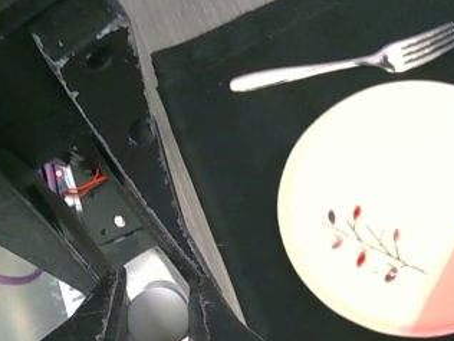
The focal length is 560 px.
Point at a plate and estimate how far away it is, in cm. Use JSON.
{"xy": [418, 202], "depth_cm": 45.2}
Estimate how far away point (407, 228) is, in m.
0.451
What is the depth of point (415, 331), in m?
0.429
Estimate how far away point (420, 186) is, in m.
0.454
